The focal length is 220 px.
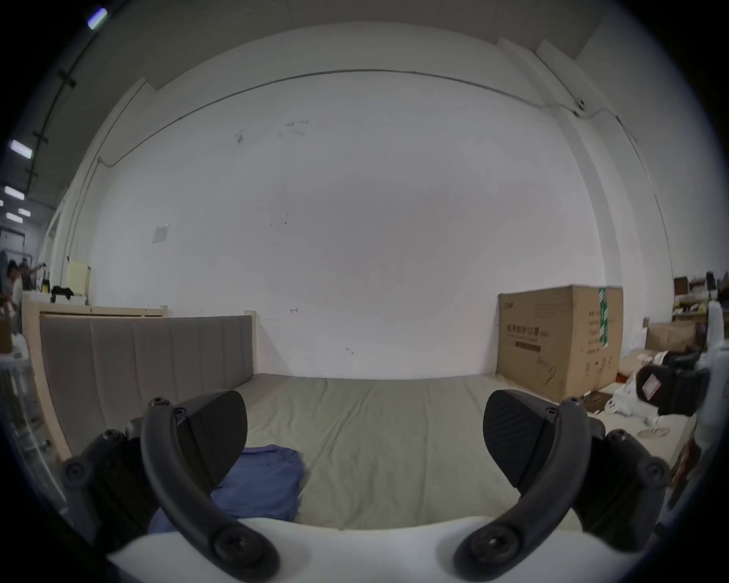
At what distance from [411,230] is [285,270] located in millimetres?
791

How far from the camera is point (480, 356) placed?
3.878 ft

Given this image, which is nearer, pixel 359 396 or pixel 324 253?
pixel 359 396

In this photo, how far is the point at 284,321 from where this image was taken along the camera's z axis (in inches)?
47.85

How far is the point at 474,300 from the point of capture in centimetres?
120.9

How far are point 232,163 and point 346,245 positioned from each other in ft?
3.99

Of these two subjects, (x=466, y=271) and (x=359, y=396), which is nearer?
(x=359, y=396)

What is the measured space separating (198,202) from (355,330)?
5.181 ft

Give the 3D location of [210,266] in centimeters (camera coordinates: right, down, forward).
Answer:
(-107.2, -18.0, 124.8)

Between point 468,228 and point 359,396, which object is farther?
point 468,228

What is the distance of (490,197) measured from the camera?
4.103 ft

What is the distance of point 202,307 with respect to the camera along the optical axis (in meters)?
1.22

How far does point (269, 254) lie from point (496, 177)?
5.537ft

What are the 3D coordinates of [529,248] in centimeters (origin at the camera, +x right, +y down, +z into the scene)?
(116.2, -31.5, 122.2)

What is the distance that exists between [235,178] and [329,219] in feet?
2.89

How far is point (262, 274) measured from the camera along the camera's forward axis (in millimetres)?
1239

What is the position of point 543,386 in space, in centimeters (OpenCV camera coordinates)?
(82.5, 43.4, 70.6)

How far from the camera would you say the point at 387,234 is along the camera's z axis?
1245 millimetres

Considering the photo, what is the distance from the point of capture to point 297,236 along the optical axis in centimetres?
125.3

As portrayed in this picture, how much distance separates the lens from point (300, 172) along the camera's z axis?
4.226ft

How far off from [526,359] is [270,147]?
2.18 meters
